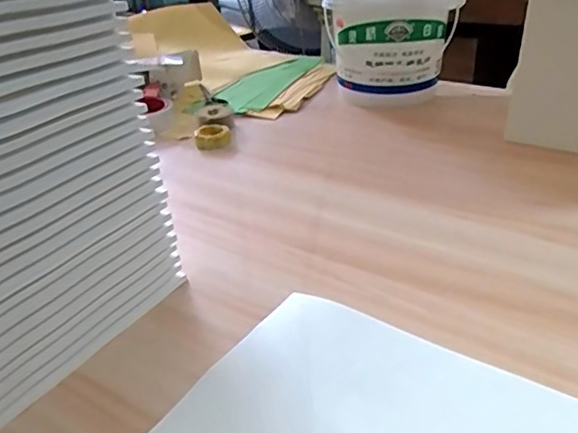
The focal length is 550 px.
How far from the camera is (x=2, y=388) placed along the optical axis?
1.640 ft

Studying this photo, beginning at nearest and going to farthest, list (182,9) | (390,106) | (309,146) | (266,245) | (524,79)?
(266,245)
(524,79)
(309,146)
(390,106)
(182,9)

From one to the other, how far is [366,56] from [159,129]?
1.384 ft

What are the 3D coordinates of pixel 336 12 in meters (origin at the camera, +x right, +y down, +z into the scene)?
(0.093, -0.394, 1.065)

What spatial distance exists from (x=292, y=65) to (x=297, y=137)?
415mm

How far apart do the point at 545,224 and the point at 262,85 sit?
69.8 cm

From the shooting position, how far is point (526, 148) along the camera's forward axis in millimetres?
914

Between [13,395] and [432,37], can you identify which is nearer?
[13,395]

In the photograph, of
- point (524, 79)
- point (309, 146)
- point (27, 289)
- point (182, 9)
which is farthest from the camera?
point (182, 9)

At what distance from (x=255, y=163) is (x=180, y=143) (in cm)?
18.2

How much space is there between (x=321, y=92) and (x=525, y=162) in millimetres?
479

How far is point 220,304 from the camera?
635 mm

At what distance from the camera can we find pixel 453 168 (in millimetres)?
873

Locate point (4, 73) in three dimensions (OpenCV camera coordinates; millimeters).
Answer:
(-237, -119, 455)

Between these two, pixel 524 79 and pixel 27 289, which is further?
pixel 524 79

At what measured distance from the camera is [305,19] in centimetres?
156.5

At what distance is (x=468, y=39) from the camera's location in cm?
255.0

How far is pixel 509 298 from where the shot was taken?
628 mm

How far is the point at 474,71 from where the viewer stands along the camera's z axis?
2698mm

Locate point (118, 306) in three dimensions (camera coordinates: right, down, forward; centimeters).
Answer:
(-18.7, 9.9, 59.9)

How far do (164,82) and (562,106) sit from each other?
770 millimetres

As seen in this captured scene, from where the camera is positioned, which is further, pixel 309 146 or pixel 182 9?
pixel 182 9

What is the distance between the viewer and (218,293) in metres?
0.654
